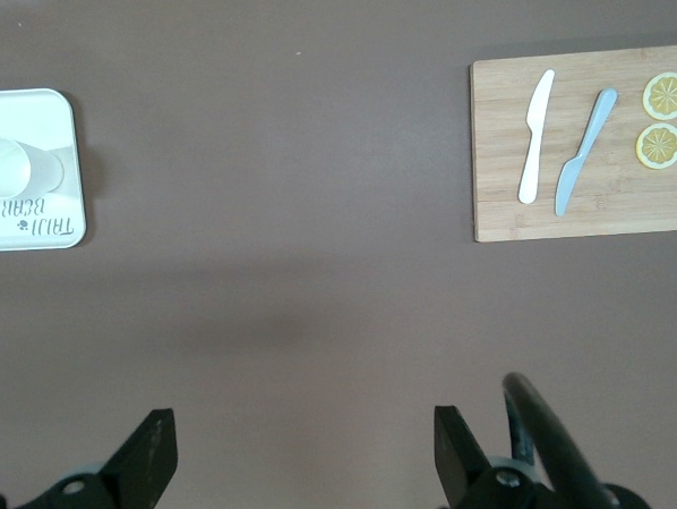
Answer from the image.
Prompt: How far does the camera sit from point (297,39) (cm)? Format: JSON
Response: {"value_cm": 58.2}

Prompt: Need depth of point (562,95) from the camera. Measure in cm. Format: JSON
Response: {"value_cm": 57.4}

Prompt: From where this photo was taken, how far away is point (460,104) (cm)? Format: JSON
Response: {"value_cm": 58.9}

